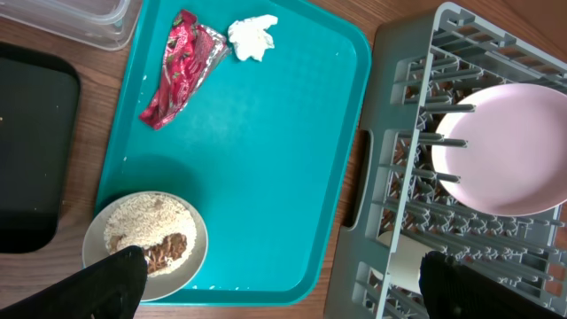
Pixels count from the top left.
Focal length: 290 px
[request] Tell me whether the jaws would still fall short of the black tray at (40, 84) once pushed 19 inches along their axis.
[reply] No
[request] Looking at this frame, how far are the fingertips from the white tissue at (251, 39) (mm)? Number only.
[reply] 304
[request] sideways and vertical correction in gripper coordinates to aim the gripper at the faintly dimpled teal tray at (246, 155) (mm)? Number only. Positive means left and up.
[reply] +50, -89
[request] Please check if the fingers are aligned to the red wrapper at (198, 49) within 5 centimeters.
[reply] No
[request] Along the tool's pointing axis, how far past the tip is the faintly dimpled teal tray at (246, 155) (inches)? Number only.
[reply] 10.7
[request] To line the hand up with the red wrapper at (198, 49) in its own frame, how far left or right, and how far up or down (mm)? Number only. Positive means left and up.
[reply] +97, +43
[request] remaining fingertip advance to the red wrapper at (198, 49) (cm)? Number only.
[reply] 27.2
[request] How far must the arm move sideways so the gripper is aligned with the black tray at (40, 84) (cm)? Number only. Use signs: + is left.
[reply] +24.5
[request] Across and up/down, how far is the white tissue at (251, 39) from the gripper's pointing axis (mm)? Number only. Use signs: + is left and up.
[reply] +40, +51
